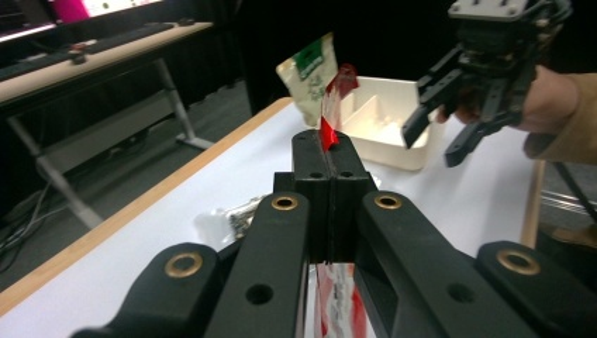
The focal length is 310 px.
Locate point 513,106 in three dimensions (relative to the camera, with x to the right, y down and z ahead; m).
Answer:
(0.178, -0.052, 0.251)

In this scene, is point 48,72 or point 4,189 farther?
point 4,189

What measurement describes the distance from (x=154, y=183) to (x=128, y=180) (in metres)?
0.197

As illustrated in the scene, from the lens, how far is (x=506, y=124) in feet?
0.854

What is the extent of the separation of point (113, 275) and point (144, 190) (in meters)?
1.443

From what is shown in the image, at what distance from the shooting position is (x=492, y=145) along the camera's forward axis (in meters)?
0.510

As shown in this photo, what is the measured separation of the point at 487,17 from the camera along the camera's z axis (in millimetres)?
238

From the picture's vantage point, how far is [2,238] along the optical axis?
5.098 ft

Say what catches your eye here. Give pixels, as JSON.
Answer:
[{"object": "red bag", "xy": [328, 133]}]

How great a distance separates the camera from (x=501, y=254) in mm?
60

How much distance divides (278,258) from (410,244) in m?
0.027

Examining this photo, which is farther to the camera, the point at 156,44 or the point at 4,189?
the point at 4,189

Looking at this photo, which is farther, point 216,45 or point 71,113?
point 216,45

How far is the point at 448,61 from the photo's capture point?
0.310 meters

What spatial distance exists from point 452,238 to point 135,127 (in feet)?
6.043

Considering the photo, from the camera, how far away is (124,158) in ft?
6.755

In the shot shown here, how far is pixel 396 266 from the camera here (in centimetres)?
6.0

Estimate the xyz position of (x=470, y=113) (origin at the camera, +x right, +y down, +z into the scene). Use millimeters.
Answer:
(178, -58, 314)
